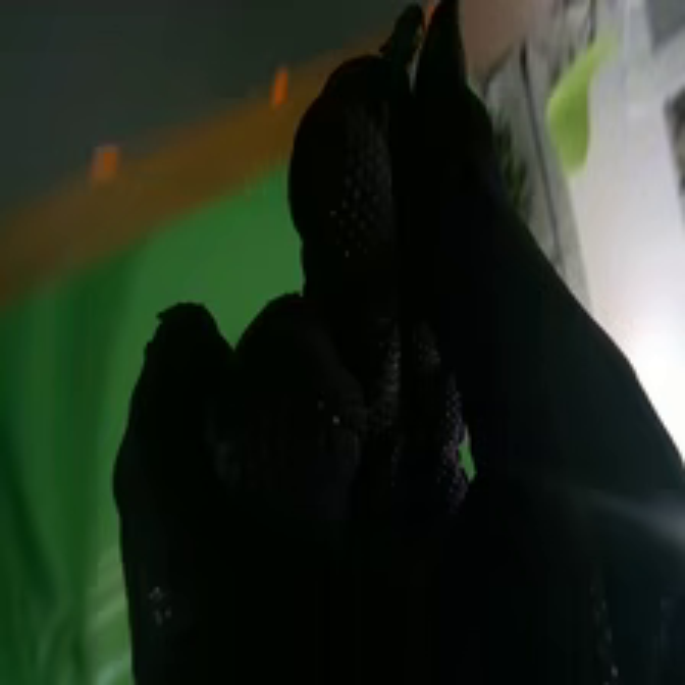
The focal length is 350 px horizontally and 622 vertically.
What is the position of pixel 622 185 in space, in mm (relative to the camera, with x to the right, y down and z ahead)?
(2083, -658, 2579)

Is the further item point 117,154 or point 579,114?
point 579,114

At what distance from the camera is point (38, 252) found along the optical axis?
32.2 cm

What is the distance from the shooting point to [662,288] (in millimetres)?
2721

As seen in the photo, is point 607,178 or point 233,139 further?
point 607,178

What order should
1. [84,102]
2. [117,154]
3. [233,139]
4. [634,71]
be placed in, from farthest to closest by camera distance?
[634,71] → [233,139] → [117,154] → [84,102]

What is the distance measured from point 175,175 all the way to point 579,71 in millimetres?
2874

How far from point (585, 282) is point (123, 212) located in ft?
10.388

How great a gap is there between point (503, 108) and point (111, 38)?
2.963 metres

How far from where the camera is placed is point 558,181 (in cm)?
261.4

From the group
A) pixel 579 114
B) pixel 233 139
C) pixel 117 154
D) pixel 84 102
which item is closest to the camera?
pixel 84 102

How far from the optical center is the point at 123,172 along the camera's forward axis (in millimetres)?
298

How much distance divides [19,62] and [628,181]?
11.049 ft

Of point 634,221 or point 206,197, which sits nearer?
point 206,197

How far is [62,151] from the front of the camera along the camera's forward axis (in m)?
0.248

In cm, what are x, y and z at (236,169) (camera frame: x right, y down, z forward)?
(-12.2, -10.8, 38.7)

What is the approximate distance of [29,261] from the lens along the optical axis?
0.324 m

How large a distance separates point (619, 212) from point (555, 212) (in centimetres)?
48.5

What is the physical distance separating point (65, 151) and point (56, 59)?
6.5cm

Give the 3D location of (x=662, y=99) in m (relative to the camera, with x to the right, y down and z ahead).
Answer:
(1.747, -0.749, 1.897)

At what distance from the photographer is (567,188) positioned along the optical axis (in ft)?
8.651

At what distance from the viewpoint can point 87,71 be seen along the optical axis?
211 mm

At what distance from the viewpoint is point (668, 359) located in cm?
277.0
